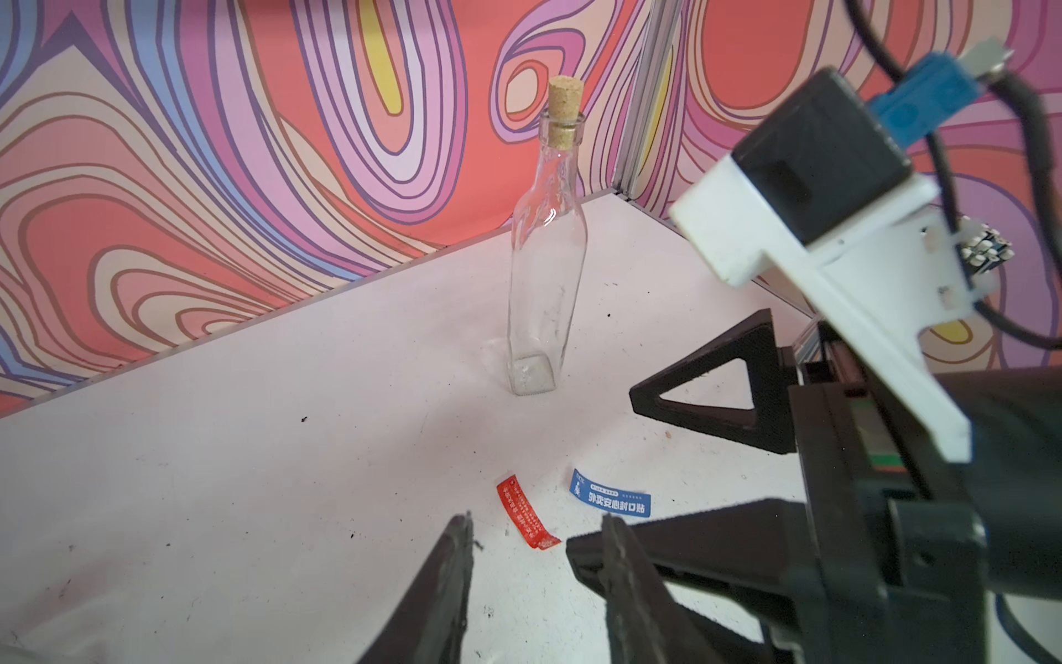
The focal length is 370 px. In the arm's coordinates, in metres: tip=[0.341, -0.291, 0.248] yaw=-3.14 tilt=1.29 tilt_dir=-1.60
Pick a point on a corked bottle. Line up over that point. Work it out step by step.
Corked bottle: pixel (546, 275)
Where the gripper would land: below the image
Error right in the image ~ 0.018 m
Error up in the image ~ 0.211 m
Image right, in the arm's axes = (cos(yaw), sin(yaw)) = (cos(-3.14), sin(-3.14)) = (-1.000, -0.002)
Image up, in the arm's axes = (-sin(yaw), cos(yaw)) = (0.002, -1.000)
Move = error right * image right + error up * image up = 0.018 * (-1.000, -0.002) + 0.211 * (0.002, -1.000) = (-0.018, -0.211) m
Goal = tip + move = (0.341, -0.291) + (-0.018, -0.211) = (0.323, -0.502) m
Distance to move = sqrt((-0.018)**2 + (-0.211)**2) = 0.212 m
Lined up before the move (within 0.02 m)? 0.212 >= 0.02, so no
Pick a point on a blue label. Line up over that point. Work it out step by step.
Blue label: pixel (609, 499)
Where the gripper would land: below the image
Error right in the image ~ 0.092 m
Error up in the image ~ 0.111 m
Image right, in the arm's axes = (cos(yaw), sin(yaw)) = (cos(-3.14), sin(-3.14)) = (-1.000, -0.002)
Image up, in the arm's axes = (-sin(yaw), cos(yaw)) = (0.002, -1.000)
Move = error right * image right + error up * image up = 0.092 * (-1.000, -0.002) + 0.111 * (0.002, -1.000) = (-0.092, -0.111) m
Goal = tip + move = (0.341, -0.291) + (-0.092, -0.111) = (0.249, -0.402) m
Distance to move = sqrt((-0.092)**2 + (-0.111)**2) = 0.144 m
Lined up before the move (within 0.02 m)? 0.144 >= 0.02, so no
